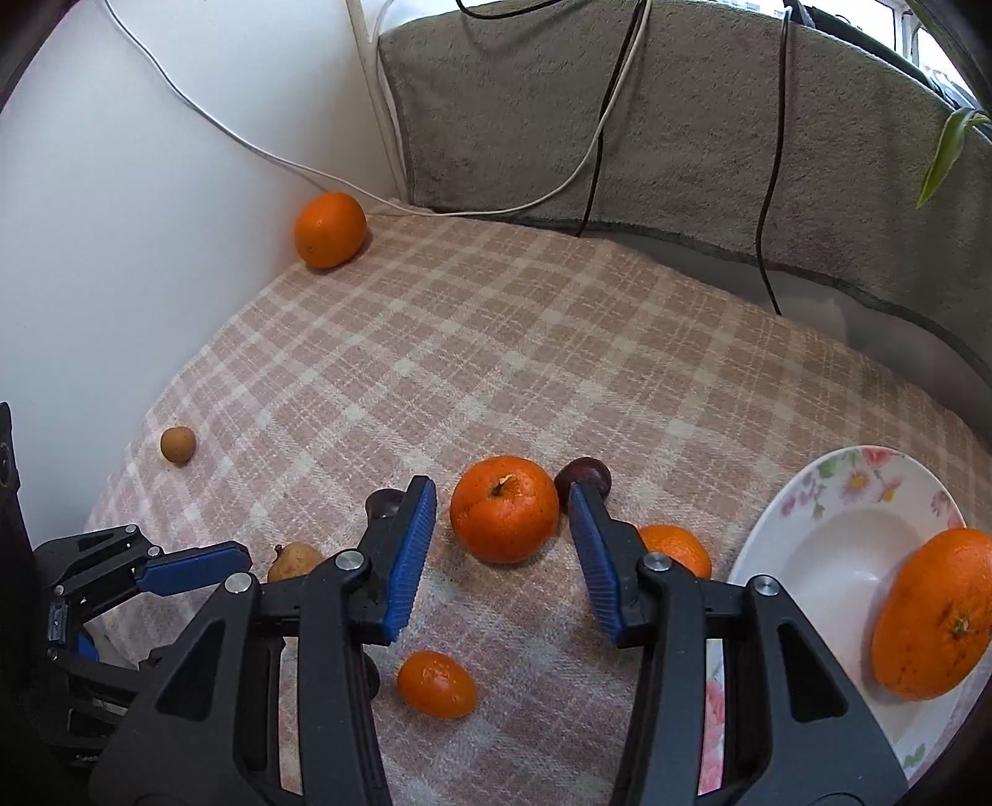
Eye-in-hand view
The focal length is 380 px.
Query: Can you tell whether the big round orange located at <504, 502> is broader than 60 millimetres? True or false?
Result: False.
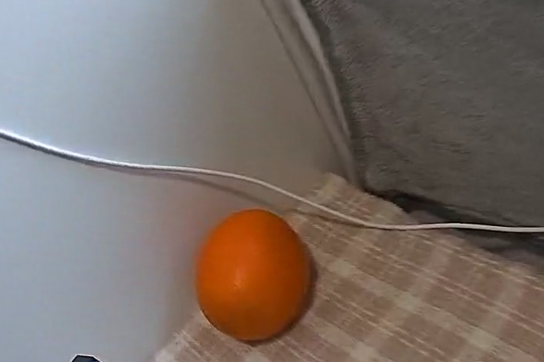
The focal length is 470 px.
Query: Can you tell whether the orange is broader than 100 millimetres? True or false?
Result: False.
